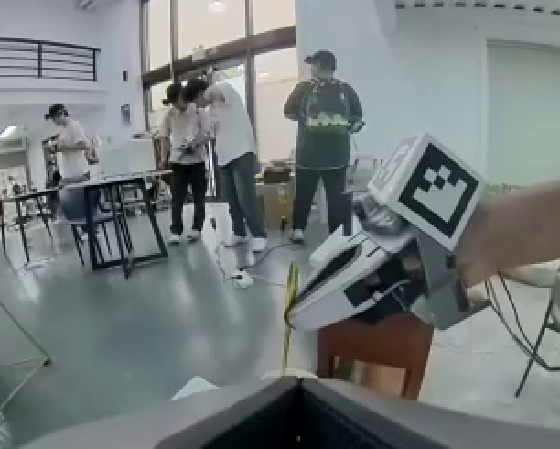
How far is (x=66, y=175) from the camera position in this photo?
8.996ft

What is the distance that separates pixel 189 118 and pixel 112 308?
6.069 feet

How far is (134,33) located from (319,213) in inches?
206.19

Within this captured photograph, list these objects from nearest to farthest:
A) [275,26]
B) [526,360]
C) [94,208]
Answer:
[526,360], [94,208], [275,26]

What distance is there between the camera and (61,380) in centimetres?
93.0

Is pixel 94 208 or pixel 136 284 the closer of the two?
pixel 136 284

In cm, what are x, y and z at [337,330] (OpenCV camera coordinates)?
(19.9, 36.8, 90.1)

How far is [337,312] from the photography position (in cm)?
23.2

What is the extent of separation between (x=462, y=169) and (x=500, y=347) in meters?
1.777

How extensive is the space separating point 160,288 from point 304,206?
4.950 feet

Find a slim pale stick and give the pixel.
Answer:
[286,316]

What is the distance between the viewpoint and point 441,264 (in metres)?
0.200

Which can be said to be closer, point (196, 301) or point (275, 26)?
point (196, 301)

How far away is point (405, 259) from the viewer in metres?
0.214

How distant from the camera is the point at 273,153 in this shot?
437.9 cm

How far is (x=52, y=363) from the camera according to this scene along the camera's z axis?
102.6cm

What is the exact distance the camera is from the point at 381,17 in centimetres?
257.4

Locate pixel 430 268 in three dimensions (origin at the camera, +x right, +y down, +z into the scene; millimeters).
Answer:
(121, 34, 201)
